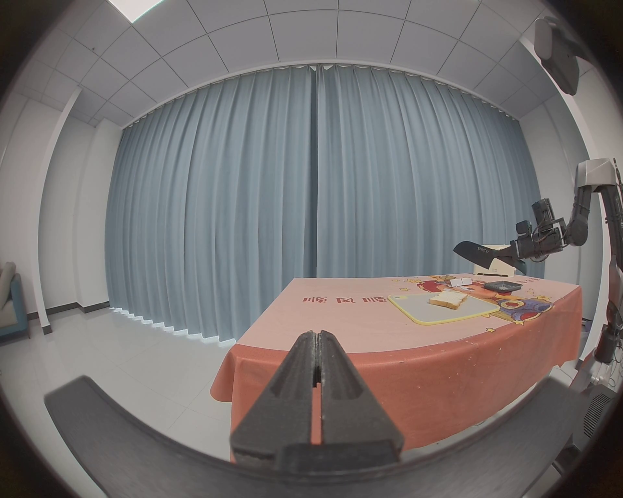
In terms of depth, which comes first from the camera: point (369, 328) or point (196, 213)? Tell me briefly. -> Of point (369, 328) and point (196, 213), the camera is closer to point (369, 328).
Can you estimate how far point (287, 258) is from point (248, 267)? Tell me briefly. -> A string stretched from point (248, 267) to point (287, 258) would measure 0.34 m.
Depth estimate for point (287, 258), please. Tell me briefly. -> The range from the camera to point (287, 258) is 1.28 m.
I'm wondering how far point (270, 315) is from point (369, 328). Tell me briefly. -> The actual distance between point (369, 328) and point (270, 315) is close to 0.20 m.
